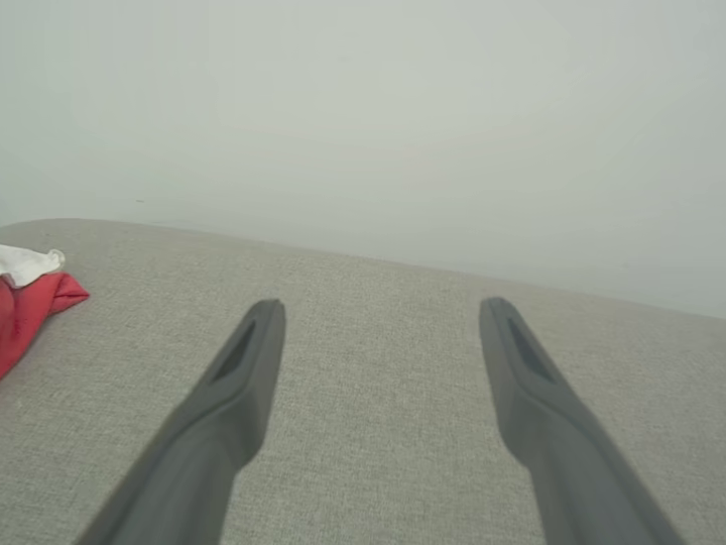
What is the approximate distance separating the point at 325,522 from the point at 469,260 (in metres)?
0.49

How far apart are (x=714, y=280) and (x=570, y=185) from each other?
25.1cm

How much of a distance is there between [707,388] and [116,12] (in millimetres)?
730

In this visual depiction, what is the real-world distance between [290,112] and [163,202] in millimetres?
235

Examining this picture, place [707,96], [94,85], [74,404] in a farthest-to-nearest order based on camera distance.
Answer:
[94,85], [707,96], [74,404]

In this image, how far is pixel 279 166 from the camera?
66.6cm

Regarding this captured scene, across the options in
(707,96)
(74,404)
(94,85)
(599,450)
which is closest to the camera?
(599,450)

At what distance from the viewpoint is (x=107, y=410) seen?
0.28 meters

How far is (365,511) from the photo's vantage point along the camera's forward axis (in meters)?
0.24

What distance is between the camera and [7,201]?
2.508 ft

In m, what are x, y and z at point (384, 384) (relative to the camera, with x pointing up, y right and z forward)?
(-0.072, 0.014, 0.320)

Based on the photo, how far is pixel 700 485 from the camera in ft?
0.88

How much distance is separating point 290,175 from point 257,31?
174 millimetres

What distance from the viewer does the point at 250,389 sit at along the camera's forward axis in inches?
3.31

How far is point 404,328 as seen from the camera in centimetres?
37.9

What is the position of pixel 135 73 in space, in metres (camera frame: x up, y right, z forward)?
(0.250, -0.285, 0.639)

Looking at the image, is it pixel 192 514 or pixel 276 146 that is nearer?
pixel 192 514

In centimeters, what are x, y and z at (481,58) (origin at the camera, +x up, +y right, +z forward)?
(24.8, 13.6, 56.5)

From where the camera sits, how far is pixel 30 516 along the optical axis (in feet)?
0.75

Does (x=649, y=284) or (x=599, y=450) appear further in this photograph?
(x=649, y=284)

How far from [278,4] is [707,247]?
61.9 cm

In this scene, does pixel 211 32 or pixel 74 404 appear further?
pixel 211 32

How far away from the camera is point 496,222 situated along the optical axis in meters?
0.65
